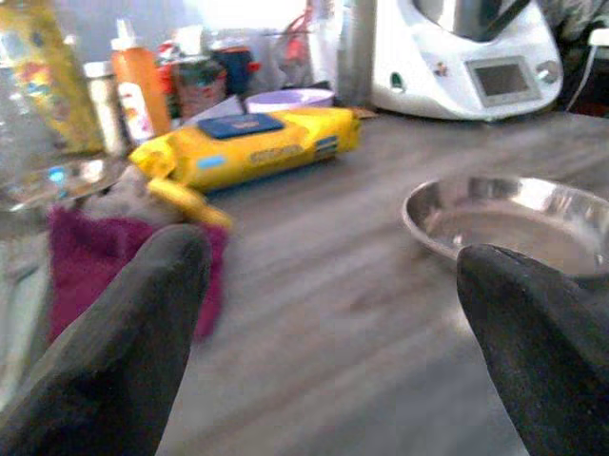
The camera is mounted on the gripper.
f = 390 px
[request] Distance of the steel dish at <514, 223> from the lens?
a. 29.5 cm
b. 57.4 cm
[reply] a. 29.5 cm
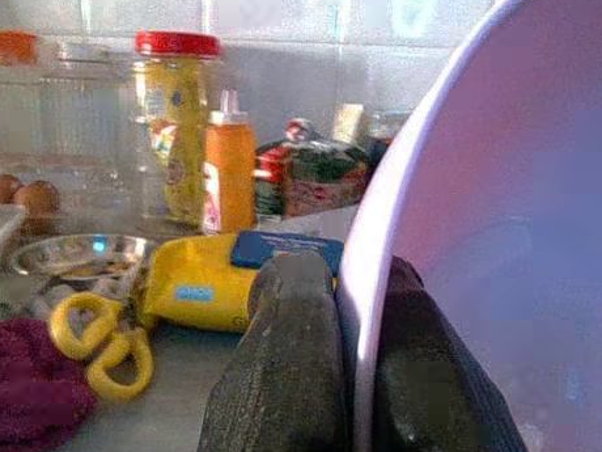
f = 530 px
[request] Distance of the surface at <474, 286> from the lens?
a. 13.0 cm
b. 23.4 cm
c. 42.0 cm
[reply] a. 13.0 cm
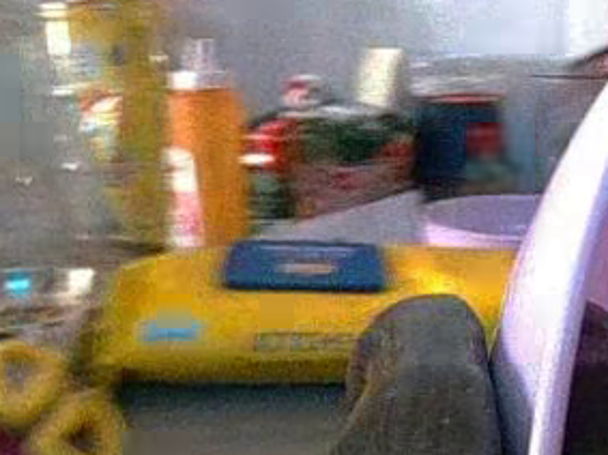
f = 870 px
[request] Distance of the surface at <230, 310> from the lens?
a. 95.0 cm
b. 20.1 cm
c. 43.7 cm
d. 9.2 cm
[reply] c. 43.7 cm
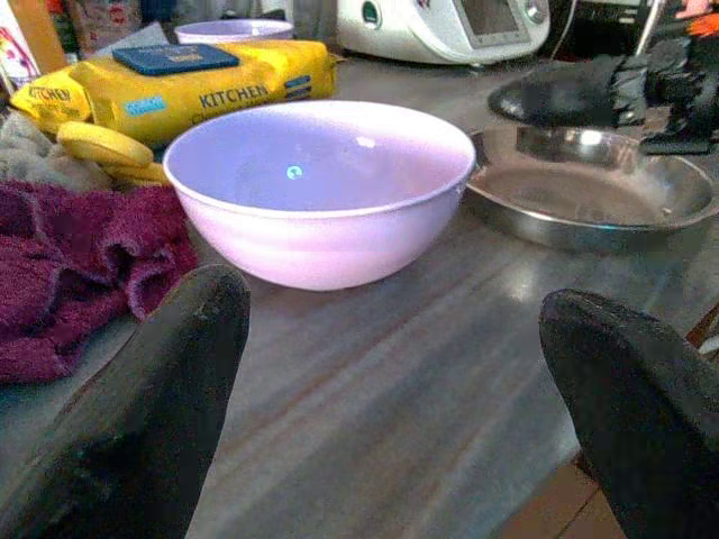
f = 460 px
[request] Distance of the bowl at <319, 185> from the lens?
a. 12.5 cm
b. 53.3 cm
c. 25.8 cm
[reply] c. 25.8 cm
